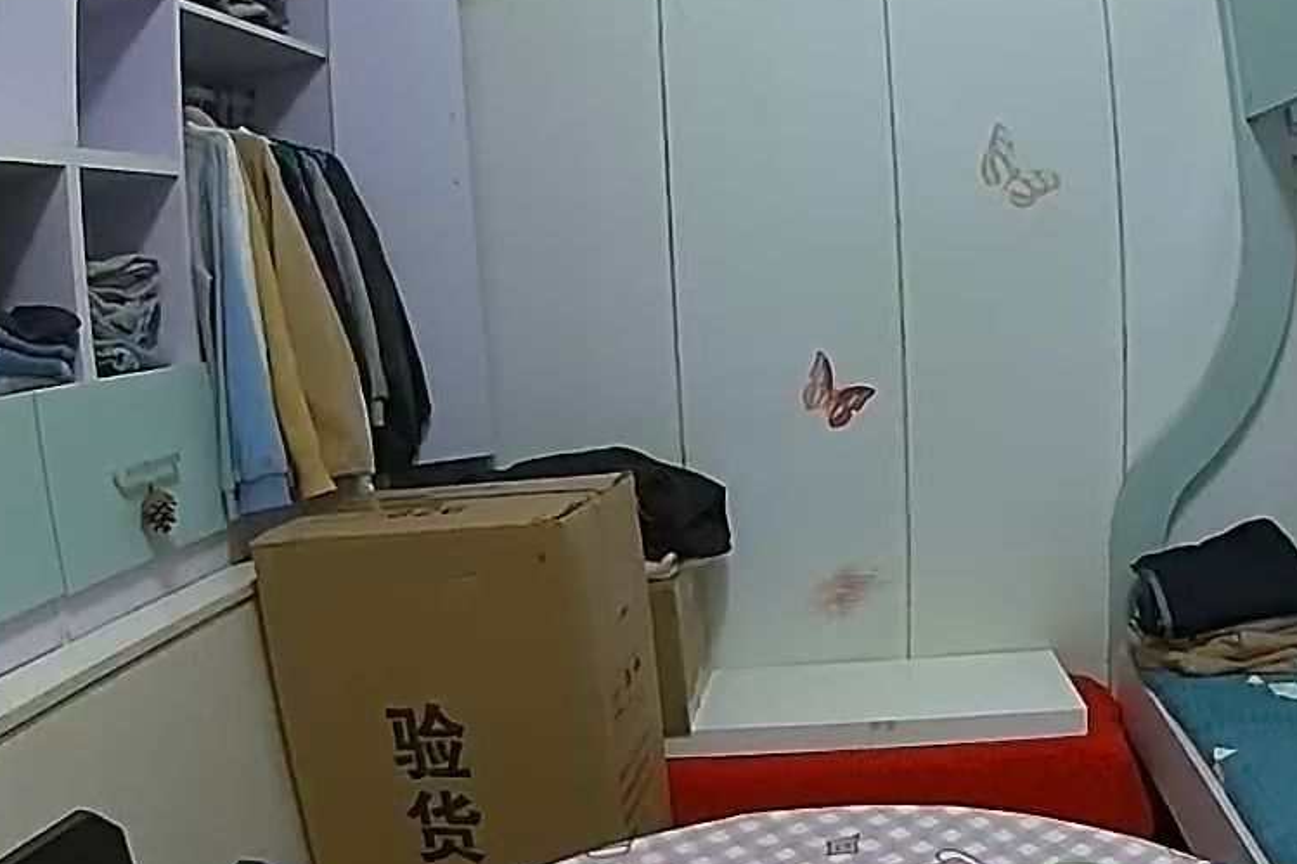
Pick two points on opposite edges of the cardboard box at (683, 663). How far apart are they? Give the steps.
True span: about 28.4 cm
Opposite edges: (683, 560), (683, 735)
Apparent span = 735 - 560 = 175 px
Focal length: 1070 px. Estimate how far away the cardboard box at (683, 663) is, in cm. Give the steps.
Distance from the camera = focal length * true span / apparent span = 1070 * 28.4 / 175 = 173.6 cm
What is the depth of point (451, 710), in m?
1.286
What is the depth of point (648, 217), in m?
1.824
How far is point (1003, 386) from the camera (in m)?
1.830
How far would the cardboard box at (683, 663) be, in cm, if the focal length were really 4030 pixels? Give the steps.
Distance from the camera = focal length * true span / apparent span = 4030 * 28.4 / 175 = 654.0 cm
